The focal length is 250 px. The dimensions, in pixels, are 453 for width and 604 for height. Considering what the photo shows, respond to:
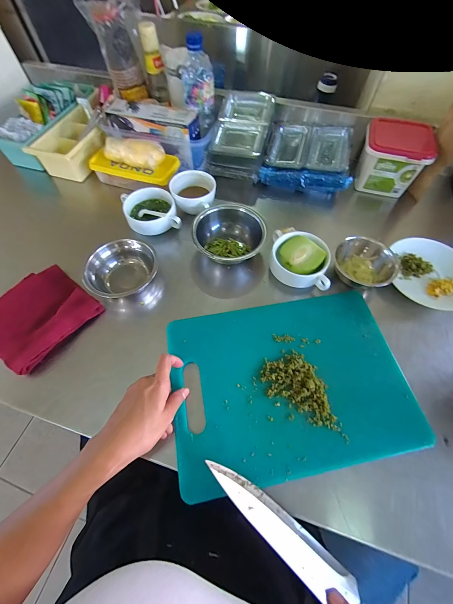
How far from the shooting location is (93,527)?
403mm

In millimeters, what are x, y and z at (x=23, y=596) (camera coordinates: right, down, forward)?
(-201, 292, 247)

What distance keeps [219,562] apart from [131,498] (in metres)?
0.187

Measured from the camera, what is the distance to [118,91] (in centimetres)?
61.0

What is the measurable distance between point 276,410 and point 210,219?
36.1cm

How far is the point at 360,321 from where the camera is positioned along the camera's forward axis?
0.424 m

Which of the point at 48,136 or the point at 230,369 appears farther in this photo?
the point at 48,136

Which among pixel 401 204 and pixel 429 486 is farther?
pixel 401 204

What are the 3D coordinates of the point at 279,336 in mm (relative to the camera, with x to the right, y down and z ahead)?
(87, 57, 410)

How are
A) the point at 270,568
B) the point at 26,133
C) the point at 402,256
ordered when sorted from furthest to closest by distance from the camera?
the point at 26,133, the point at 402,256, the point at 270,568

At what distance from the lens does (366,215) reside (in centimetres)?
67.6

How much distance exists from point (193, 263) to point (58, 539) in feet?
1.448

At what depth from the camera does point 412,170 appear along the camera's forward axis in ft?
1.712

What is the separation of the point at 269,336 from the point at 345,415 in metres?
0.155

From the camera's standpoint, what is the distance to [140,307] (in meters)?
0.489

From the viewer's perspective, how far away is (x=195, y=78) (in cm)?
53.4

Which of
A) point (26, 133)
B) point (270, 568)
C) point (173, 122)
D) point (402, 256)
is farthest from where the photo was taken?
point (26, 133)

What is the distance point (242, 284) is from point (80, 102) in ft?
2.162

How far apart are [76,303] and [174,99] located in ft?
1.774

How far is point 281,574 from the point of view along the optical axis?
32.1 cm

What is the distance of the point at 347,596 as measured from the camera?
10.07 inches

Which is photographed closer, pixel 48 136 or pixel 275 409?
pixel 275 409

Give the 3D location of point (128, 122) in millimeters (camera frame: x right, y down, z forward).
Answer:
(-224, -408, 567)
